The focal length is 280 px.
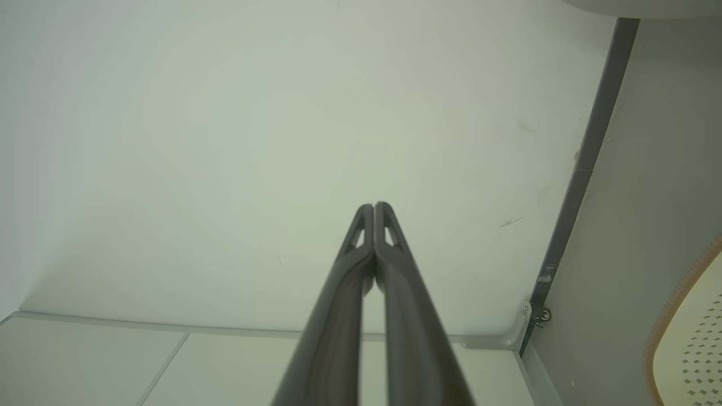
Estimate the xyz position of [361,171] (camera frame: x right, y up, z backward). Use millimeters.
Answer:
(1, 140, -744)

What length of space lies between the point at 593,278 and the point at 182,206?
3.787ft

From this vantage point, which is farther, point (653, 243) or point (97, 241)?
point (97, 241)

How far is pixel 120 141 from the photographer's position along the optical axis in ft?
2.310

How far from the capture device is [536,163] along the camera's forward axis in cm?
71.6

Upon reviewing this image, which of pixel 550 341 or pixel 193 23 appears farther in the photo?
pixel 550 341

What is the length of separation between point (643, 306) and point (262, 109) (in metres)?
0.961

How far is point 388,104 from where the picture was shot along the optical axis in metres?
0.654

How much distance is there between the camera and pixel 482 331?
1.064 metres

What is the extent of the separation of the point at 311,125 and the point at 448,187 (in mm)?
398

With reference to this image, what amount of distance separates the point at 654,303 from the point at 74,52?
1.378m

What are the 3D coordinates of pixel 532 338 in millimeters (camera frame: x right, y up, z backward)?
(639, -433, -1025)

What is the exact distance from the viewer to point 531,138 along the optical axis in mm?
683

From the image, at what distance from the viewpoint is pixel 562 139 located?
26.78 inches

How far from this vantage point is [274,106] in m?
0.659

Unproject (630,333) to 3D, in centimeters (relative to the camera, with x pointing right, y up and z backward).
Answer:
(61.1, -25.2, -60.7)

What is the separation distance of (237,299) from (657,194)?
1.186 metres

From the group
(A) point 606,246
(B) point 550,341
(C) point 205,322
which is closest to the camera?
(A) point 606,246

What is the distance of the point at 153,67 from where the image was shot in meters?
0.616

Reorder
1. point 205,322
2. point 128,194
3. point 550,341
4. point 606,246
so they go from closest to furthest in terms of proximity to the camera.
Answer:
point 606,246, point 128,194, point 550,341, point 205,322

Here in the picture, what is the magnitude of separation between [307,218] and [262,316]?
0.477 m

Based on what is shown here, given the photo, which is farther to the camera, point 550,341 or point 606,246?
point 550,341

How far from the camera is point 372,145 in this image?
70.6 centimetres
